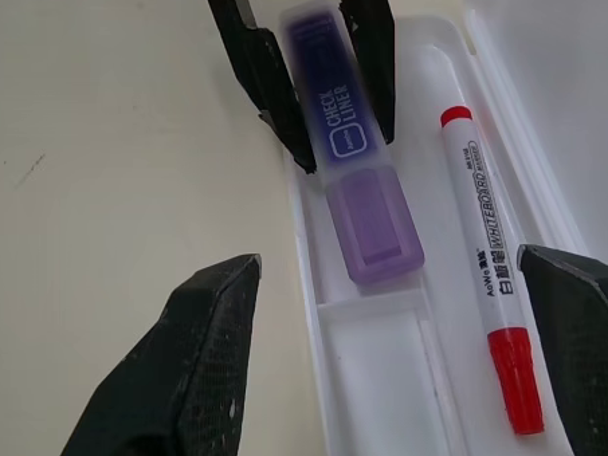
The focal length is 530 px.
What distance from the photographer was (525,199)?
0.618 feet

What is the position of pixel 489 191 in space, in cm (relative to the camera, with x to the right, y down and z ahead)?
(6.8, -1.4, 19.0)

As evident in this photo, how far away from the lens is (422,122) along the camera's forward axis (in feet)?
0.72

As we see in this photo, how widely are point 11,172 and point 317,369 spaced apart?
14.5 cm

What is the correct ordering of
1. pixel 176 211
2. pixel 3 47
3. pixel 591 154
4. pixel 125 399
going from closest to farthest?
pixel 125 399 < pixel 591 154 < pixel 176 211 < pixel 3 47

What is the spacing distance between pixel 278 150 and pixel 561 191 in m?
0.11

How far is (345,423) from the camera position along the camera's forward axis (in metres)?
0.17

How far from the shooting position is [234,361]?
86 millimetres

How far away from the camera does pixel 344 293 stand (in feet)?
0.61

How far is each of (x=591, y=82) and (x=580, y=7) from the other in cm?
2.4

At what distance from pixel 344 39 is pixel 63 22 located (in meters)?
0.14

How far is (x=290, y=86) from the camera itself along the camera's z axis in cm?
19.1

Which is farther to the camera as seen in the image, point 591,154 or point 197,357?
point 591,154

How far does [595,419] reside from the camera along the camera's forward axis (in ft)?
0.24

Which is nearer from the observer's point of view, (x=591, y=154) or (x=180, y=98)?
(x=591, y=154)

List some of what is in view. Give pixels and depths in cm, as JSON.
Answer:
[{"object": "purple marker", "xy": [355, 160], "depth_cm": 18.4}, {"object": "red marker", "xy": [489, 260], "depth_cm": 17.7}]

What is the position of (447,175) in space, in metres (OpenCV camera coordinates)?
(0.057, -0.021, 0.205)

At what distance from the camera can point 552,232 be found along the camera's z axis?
179mm
